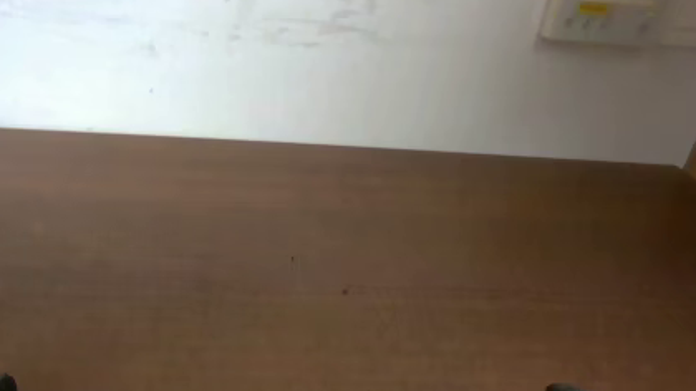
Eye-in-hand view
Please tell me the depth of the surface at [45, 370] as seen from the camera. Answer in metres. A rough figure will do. 0.29 m
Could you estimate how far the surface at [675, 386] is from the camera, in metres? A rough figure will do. 0.36 m
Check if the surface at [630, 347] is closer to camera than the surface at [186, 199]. yes
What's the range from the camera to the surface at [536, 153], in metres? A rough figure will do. 0.69 m
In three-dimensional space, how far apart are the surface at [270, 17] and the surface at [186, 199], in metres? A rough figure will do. 0.21 m
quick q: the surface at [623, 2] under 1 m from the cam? yes
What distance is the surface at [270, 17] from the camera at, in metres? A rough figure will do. 0.56 m
